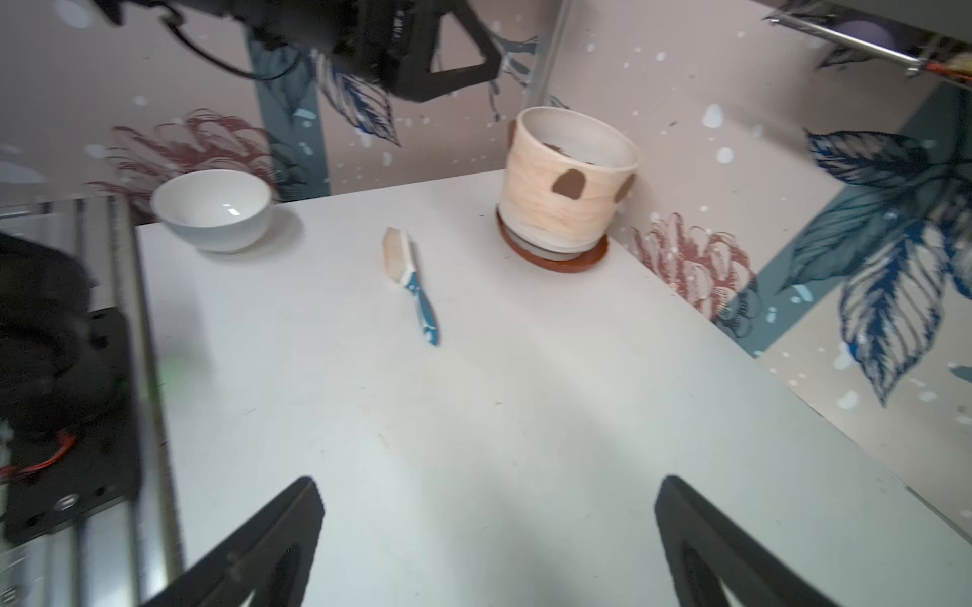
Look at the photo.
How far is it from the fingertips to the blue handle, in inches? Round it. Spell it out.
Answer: Fourteen inches.
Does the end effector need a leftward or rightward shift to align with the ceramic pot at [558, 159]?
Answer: Right.
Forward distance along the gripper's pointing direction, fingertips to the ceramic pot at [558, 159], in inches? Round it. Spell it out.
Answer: Seventeen inches.
